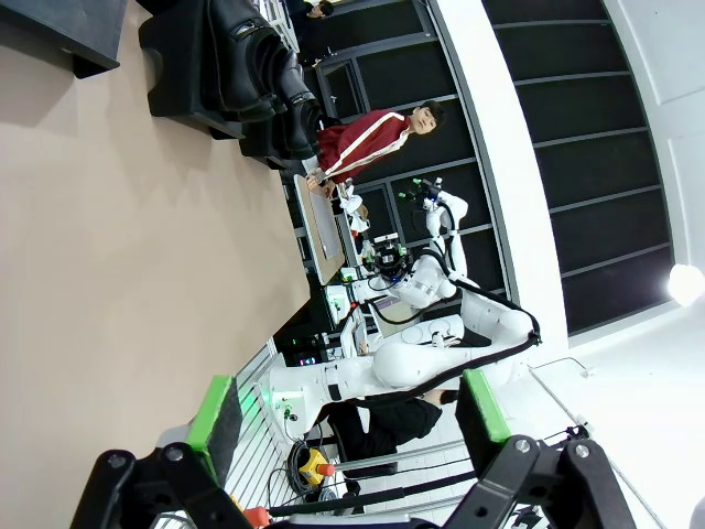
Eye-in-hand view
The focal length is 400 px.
Question: Who's farther from the camera here, the spot at (410,357) or the spot at (76,305)?
Answer: The spot at (410,357)

Question: The spot at (410,357) from the spot at (76,305), distance, in centimeters?
Answer: 78 cm

Question: what is distance between the spot at (567,44) and the spot at (652,234)
Measure in centimeters.
Answer: 260 cm

Question: What's the depth to the spot at (447,86), in centimeters?
Answer: 443 cm

Question: Give the 3D distance separating the spot at (447,86) and the spot at (411,363). Measure in centimeters.
Answer: 440 cm

Question: How far does the camera sit from the spot at (500,31), in centimeters?
Answer: 396 cm

